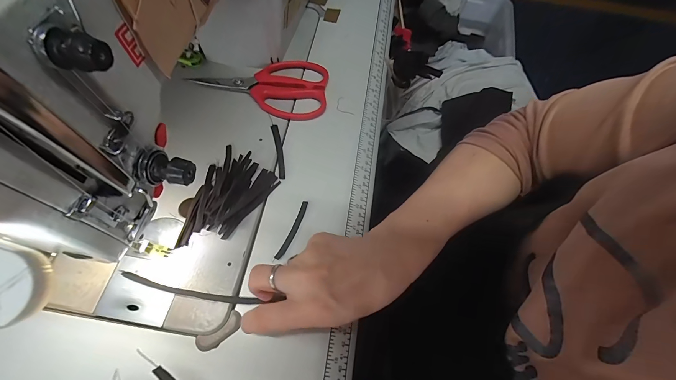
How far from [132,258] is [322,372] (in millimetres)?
209

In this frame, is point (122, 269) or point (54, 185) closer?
point (54, 185)

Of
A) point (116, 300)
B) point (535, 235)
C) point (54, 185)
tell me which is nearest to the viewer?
point (54, 185)

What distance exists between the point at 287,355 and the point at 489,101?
678 millimetres

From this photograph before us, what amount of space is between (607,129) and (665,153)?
0.168 ft

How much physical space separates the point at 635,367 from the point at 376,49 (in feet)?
1.42

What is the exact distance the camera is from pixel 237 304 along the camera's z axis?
269 mm

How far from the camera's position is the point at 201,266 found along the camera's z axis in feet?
0.92

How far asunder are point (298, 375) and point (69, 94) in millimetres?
251

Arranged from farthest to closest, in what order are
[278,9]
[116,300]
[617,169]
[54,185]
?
[278,9] > [116,300] > [617,169] > [54,185]

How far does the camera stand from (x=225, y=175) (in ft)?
1.05

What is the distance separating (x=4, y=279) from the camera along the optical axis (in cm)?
10.8

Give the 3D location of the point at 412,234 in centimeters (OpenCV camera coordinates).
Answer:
(6.3, 3.7, 24.3)

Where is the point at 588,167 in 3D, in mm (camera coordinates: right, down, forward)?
(196, -18, 227)

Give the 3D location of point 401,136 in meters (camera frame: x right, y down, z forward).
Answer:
(0.160, -0.134, 0.724)

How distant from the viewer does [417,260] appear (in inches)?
9.34

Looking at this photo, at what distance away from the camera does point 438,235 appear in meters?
0.25

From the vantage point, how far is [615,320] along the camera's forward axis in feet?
0.55

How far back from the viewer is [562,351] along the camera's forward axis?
18.8cm

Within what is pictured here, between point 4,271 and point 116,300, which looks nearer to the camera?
point 4,271

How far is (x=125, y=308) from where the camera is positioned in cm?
26.1

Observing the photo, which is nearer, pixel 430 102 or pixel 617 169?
pixel 617 169

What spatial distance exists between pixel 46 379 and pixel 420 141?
696 millimetres
